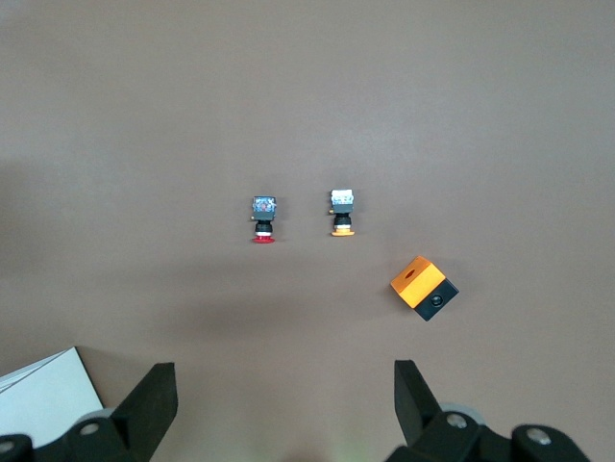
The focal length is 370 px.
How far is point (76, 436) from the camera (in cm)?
10.1
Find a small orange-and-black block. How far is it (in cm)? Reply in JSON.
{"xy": [421, 284], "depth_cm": 58.1}
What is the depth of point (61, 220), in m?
0.655
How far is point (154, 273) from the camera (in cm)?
66.4
